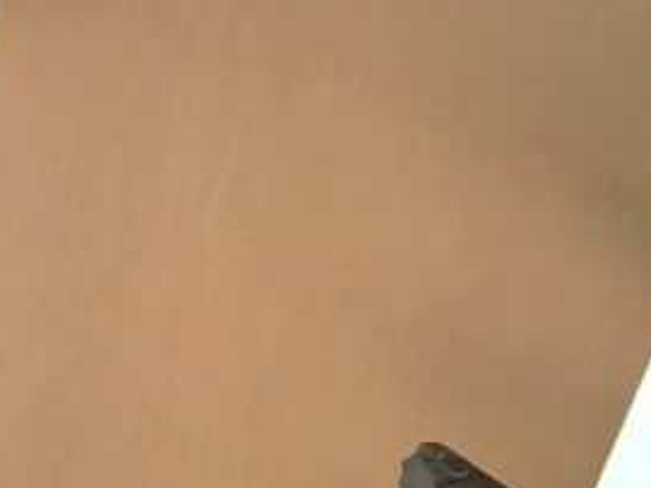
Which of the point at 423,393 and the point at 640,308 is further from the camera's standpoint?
the point at 423,393

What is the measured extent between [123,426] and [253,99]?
0.440ft

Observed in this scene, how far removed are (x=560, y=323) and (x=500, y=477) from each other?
0.126ft

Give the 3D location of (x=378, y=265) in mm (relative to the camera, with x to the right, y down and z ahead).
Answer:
(12, 6, 255)

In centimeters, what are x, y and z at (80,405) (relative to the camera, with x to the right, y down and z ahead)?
(-9.2, 6.0, 38.0)

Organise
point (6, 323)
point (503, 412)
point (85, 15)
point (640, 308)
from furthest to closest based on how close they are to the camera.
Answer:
point (6, 323) → point (85, 15) → point (503, 412) → point (640, 308)

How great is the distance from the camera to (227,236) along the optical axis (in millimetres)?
302

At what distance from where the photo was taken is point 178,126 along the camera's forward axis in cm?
31.7

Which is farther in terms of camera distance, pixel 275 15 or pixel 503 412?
pixel 275 15

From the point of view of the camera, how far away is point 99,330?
1.195ft

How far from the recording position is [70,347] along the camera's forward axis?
0.383 m

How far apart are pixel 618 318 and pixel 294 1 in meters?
0.119

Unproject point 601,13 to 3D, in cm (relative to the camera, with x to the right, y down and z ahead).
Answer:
(5.1, -4.3, 20.7)

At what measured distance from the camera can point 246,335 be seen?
0.974 feet

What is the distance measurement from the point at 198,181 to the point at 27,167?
0.386 feet

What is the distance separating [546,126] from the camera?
0.217 metres

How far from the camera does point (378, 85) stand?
25.2 cm

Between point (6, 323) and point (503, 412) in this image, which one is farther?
point (6, 323)

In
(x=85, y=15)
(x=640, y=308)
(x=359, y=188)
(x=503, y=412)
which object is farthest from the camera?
(x=85, y=15)

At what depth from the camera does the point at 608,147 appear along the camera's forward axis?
0.680 feet

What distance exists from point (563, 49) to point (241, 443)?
0.149m

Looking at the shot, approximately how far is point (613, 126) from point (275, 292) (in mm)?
111

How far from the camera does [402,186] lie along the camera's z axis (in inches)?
9.78
